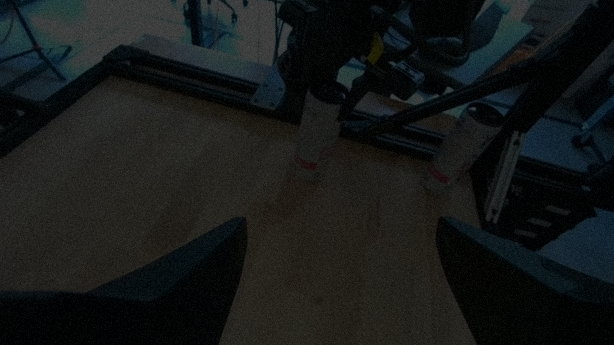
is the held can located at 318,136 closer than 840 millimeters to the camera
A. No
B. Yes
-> B.
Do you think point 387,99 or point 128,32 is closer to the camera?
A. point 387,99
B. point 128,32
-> A.
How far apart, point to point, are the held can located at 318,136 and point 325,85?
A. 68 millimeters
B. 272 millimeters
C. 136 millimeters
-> A.
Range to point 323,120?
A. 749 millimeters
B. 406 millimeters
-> B.
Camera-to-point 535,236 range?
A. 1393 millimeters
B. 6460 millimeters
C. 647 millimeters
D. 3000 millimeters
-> C.
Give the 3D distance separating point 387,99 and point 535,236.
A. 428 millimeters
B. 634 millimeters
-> A.
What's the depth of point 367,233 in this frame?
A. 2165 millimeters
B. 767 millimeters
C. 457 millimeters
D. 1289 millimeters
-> C.
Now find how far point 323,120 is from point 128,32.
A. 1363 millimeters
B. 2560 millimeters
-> B.
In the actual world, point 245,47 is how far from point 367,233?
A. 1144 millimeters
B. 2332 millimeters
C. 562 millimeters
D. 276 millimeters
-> B.
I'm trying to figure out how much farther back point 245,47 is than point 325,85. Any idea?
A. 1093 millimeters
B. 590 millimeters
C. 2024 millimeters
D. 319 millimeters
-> C.
